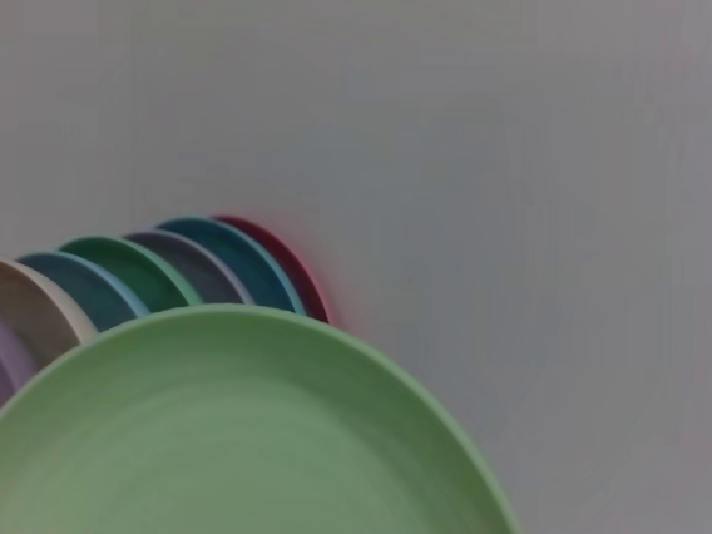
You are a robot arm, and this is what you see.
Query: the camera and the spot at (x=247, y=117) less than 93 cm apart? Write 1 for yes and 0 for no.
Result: 1
